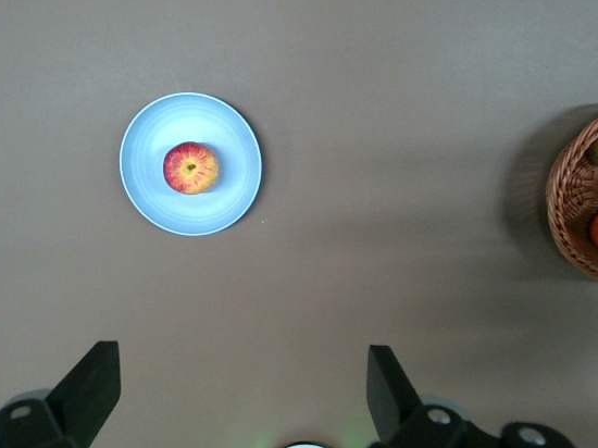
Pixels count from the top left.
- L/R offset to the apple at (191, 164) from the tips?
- Taken left-right from the claw, the apple at (191, 164) is located 9.2 cm left.
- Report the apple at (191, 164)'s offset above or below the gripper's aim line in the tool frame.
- Measured in the wrist cam image, the apple at (191, 164)'s vertical distance from the end effector's aim line is 8.7 cm up.
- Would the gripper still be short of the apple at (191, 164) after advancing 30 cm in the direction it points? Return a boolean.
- true
